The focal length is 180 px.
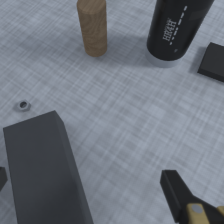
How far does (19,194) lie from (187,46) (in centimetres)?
22.5

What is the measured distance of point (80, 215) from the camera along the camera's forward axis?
0.142 metres

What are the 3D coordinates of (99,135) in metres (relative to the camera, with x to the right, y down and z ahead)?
(-0.015, 0.026, 0.207)

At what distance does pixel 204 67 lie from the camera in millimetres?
231

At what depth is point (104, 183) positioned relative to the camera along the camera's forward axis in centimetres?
18.8

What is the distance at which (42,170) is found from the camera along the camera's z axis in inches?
6.11

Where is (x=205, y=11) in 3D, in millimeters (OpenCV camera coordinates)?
(84, -91, 171)

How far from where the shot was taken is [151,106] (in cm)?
22.1

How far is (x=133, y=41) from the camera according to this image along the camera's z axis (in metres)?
0.260

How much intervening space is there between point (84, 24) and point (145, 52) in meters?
0.088

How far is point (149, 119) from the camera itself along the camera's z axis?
0.215 meters

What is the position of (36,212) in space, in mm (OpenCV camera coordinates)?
(-59, 79, 143)

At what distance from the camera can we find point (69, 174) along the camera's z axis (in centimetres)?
15.4

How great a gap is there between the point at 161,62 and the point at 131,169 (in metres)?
0.134

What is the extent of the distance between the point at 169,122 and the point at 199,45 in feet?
0.405

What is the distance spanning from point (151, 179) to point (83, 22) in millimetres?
181

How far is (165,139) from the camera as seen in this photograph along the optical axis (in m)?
0.206
